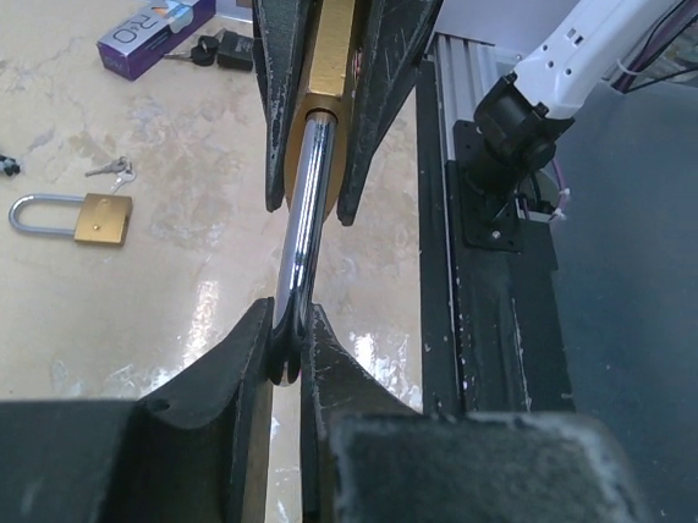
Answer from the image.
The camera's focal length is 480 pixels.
What is the depth gap between the gripper fingertips and the padlock at (104, 214), along the approach direction only?
10.1 inches.
Relative to my gripper, is the padlock at (104, 214) on the left or the right?
Left.
